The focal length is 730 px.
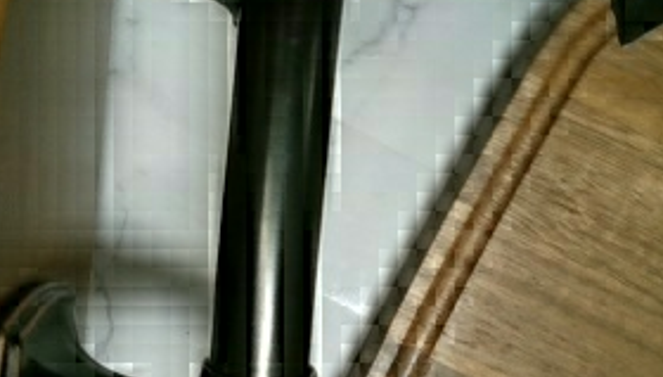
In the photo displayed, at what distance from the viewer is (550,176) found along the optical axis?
22.1 cm

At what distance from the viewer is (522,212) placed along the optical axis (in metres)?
0.221

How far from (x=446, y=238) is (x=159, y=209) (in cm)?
8.8

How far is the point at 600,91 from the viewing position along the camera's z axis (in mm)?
220

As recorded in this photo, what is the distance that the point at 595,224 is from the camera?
22.3 cm

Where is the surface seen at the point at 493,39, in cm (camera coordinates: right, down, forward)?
(5.0, -4.6, 22.8)

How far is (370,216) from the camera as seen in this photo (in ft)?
0.753

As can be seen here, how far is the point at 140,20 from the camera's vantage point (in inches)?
8.69

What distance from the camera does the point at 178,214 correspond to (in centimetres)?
22.6

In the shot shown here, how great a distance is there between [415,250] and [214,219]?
0.207 feet

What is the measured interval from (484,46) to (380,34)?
3.2 cm

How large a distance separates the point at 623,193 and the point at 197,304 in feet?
0.437

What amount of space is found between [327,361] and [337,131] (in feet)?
0.237

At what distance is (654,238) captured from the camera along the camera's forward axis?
0.737 ft

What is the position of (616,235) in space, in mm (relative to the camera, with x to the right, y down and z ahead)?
(84, 14, 224)

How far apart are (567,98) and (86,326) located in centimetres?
16.1

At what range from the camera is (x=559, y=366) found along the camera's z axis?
0.225 m

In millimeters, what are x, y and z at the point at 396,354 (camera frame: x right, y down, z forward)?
(19, 49, 220)
